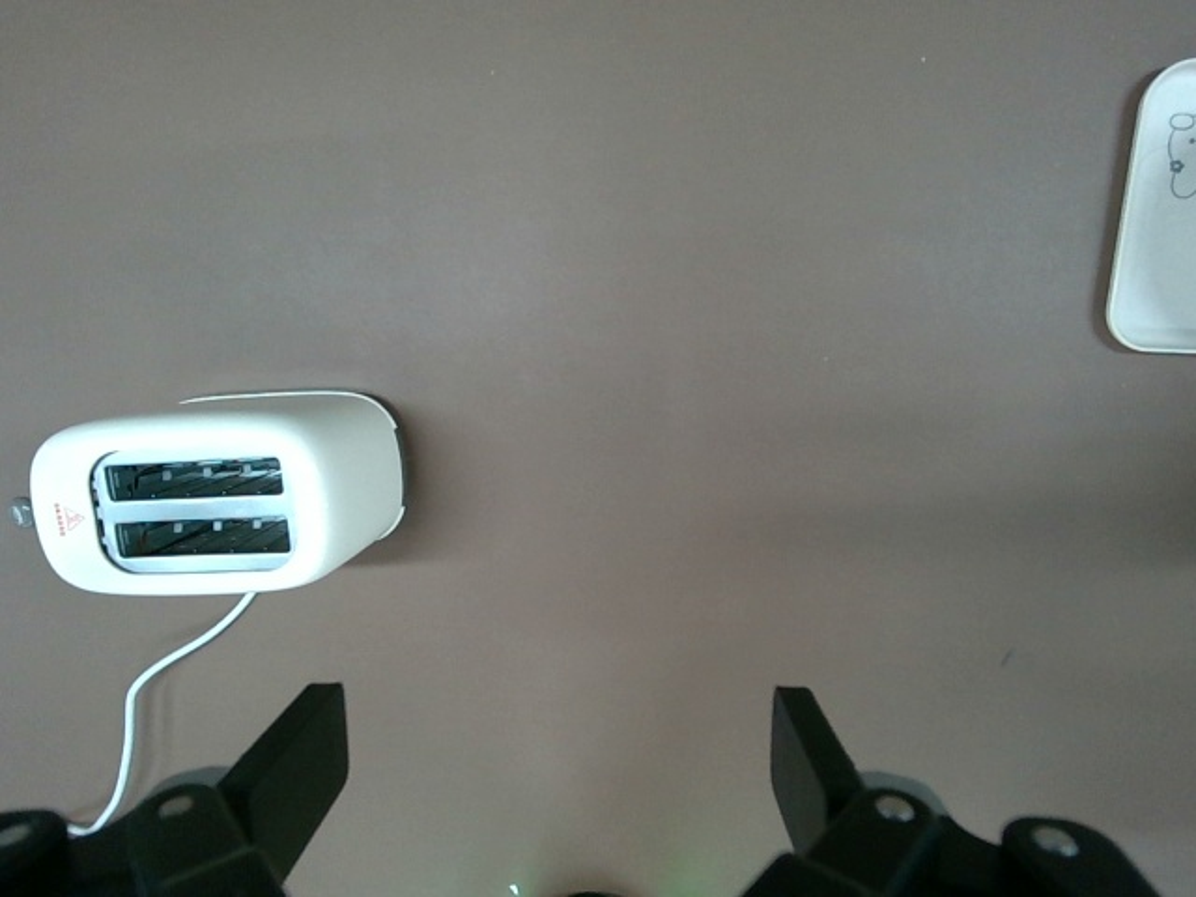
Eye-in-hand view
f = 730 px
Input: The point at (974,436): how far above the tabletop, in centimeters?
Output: About 0.0cm.
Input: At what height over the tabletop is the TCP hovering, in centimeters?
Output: About 47.6cm.
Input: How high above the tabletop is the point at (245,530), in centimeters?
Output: About 9.1cm.
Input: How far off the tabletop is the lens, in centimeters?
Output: About 62.7cm.
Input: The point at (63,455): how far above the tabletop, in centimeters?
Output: About 15.3cm.
